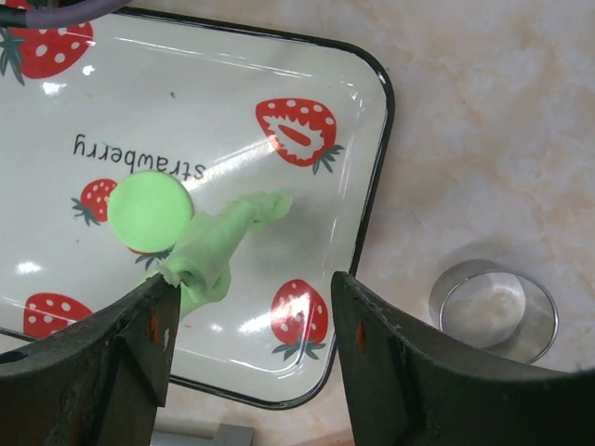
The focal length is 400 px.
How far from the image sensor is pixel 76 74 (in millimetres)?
293

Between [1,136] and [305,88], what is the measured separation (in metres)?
0.245

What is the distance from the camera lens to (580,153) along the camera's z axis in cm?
28.4

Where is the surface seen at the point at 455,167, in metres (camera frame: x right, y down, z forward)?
(0.109, -0.039, 0.290)

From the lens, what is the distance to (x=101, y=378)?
0.075m

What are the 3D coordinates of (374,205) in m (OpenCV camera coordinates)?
(0.054, -0.012, 0.295)

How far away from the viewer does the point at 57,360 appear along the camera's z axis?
6.7 centimetres

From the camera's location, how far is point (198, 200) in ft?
0.979

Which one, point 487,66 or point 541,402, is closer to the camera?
point 541,402

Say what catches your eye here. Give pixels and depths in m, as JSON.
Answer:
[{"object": "tray", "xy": [9, 122], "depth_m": 0.300}]

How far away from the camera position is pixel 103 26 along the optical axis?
287 mm

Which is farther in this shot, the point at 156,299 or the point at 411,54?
the point at 411,54

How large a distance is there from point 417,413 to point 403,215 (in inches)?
9.18

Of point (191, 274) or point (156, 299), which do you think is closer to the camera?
point (156, 299)

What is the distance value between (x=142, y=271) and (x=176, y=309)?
184mm

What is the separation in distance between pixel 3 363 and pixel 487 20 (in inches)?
12.56

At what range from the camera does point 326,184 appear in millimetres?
292

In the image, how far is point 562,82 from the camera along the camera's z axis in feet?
0.917
